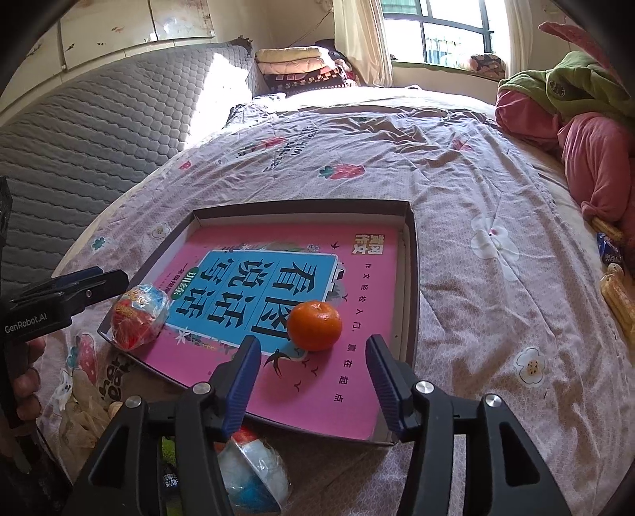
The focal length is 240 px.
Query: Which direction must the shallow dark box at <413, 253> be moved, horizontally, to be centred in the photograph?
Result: left
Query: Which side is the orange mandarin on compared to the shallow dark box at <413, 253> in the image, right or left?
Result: left
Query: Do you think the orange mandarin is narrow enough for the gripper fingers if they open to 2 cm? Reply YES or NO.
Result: NO
